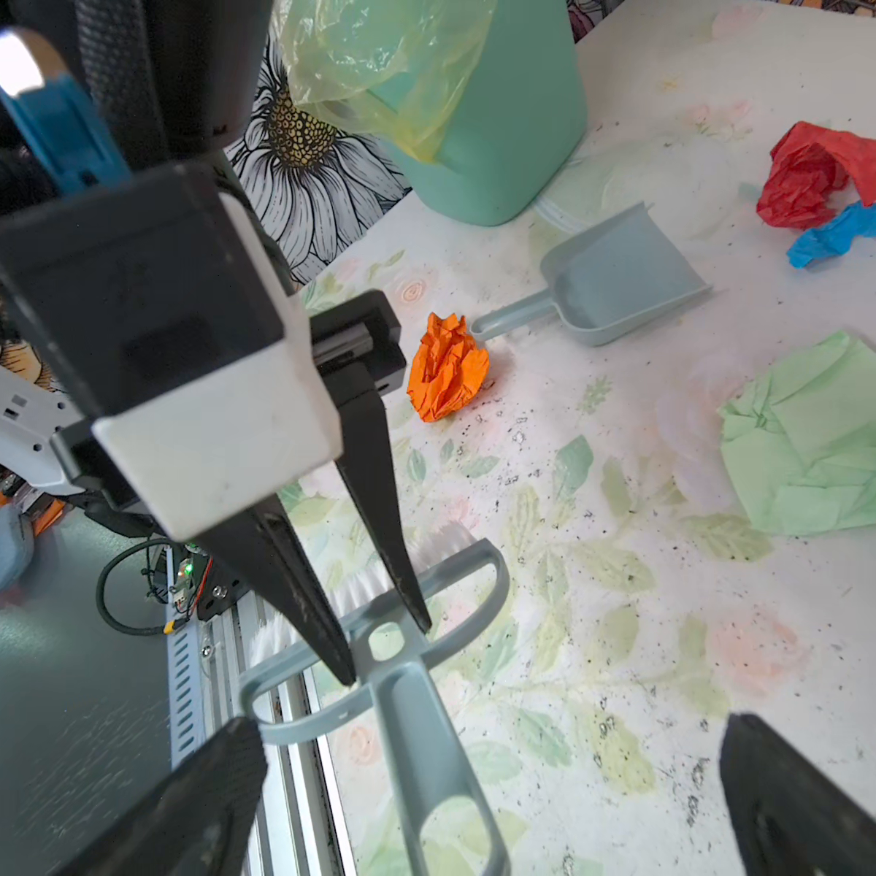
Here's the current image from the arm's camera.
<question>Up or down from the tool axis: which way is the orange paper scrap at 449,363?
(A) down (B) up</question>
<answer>A</answer>
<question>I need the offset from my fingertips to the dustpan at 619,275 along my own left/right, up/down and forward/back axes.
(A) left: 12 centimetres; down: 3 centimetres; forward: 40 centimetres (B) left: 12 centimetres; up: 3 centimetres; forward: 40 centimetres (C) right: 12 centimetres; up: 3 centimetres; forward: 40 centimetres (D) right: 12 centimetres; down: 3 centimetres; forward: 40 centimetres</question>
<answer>C</answer>
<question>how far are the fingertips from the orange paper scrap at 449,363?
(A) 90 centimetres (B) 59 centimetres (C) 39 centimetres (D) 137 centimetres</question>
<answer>C</answer>
